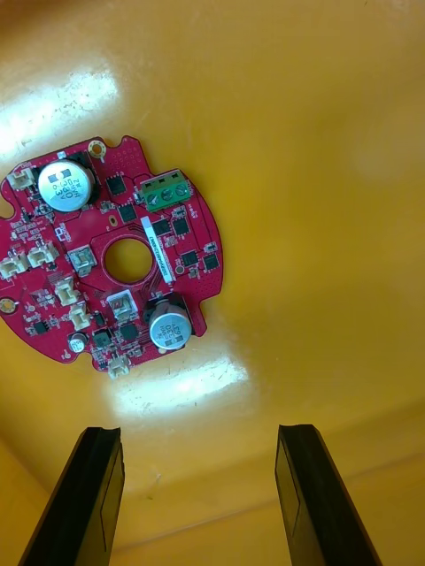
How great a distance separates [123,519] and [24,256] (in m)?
0.175

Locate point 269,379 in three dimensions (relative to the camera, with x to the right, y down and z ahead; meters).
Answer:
(0.032, 0.052, 0.171)

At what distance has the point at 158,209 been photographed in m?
0.128

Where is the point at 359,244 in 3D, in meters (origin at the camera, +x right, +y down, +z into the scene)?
(0.065, -0.013, 0.145)

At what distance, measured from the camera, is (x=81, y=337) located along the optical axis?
0.141 metres

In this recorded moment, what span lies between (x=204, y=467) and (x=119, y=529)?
0.243ft

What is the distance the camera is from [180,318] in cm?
13.0

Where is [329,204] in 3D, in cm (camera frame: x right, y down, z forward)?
(5.0, -2.8, 13.8)

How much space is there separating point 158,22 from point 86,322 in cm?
11.0

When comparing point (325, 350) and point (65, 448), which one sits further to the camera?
point (65, 448)

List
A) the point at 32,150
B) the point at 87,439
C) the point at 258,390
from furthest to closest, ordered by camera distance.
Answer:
the point at 258,390 > the point at 32,150 > the point at 87,439

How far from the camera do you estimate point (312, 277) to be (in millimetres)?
150

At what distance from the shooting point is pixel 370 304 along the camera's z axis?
0.512 ft

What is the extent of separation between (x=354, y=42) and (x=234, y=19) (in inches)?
1.65

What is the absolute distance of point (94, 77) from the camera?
11.9cm

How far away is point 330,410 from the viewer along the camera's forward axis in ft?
0.589

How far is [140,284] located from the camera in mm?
140

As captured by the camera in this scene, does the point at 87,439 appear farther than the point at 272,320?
No

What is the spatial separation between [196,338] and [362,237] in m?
0.084

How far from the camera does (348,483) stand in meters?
0.199

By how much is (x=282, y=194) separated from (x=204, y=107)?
0.143ft

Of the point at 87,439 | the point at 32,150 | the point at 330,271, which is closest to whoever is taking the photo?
the point at 87,439

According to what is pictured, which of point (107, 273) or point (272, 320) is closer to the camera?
point (107, 273)
